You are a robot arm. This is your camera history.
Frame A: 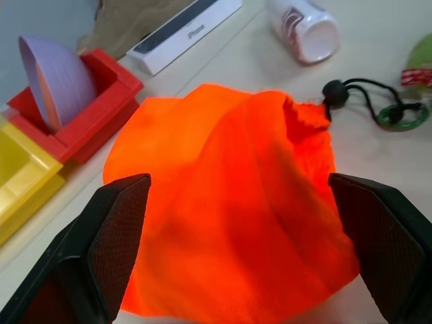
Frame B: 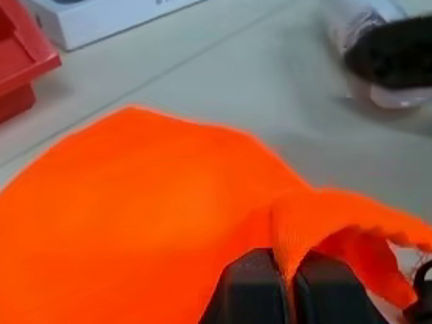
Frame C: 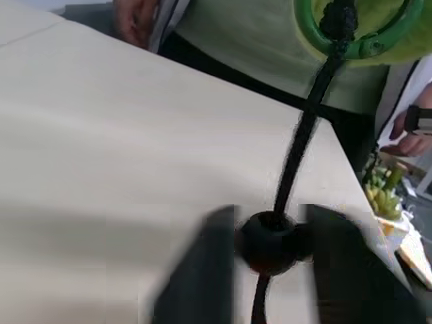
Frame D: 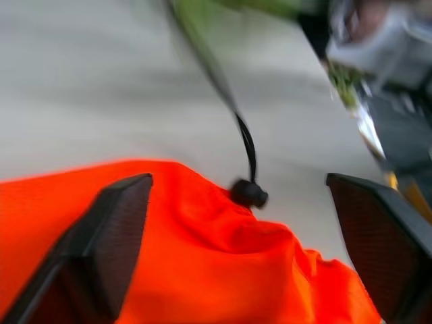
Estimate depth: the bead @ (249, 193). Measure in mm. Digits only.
167
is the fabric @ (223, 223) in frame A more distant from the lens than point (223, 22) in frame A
no
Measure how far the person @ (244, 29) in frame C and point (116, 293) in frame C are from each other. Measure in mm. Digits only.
491
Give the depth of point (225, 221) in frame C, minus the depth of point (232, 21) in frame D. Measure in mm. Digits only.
-358
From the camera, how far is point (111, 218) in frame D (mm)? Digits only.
67
